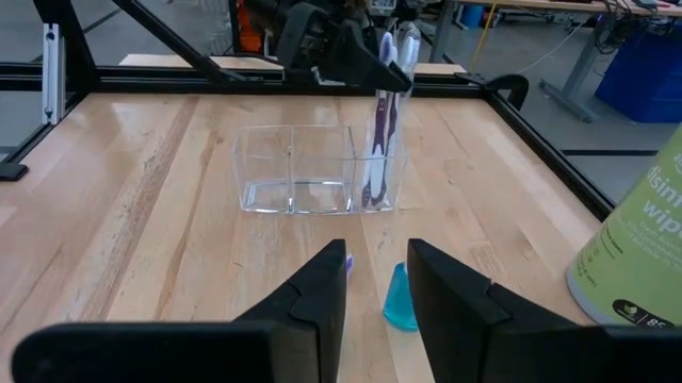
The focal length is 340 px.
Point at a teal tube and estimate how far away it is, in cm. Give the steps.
Position in the image: (400, 298)
Edges: (392, 273), (402, 331)
Size in the image = sqrt((402 - 392)**2 + (331 - 273)**2) = 59 px
True size ~ 5.2 cm
Distance = focal length * true size / size in the image = 340 * 5.2 / 59 = 30.0 cm
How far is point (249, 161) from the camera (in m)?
0.464
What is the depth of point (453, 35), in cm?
352.9
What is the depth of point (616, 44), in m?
2.351
